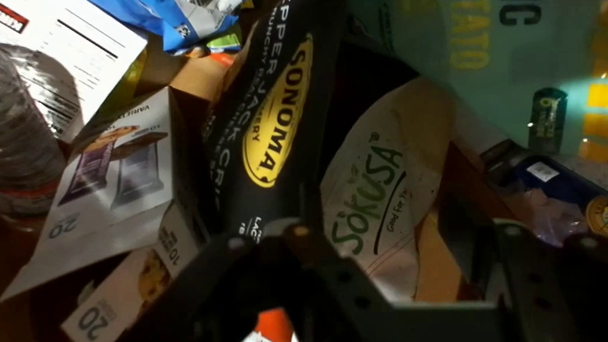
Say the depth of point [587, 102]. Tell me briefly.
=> I'd say 24.0 centimetres.
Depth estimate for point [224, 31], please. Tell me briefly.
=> I'd say 34.6 centimetres.
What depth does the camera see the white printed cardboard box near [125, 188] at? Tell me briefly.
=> The depth is 26.9 centimetres.
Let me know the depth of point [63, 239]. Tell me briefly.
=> 25.0 centimetres.
